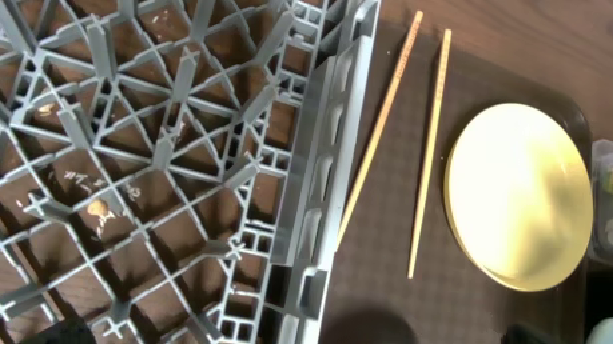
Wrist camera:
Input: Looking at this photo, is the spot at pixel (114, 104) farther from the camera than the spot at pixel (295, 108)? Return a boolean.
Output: False
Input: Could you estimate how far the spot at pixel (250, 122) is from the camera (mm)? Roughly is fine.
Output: 336 millimetres
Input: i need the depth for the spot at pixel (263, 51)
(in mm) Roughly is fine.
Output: 340 millimetres
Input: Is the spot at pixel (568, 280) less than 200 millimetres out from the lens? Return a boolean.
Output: False
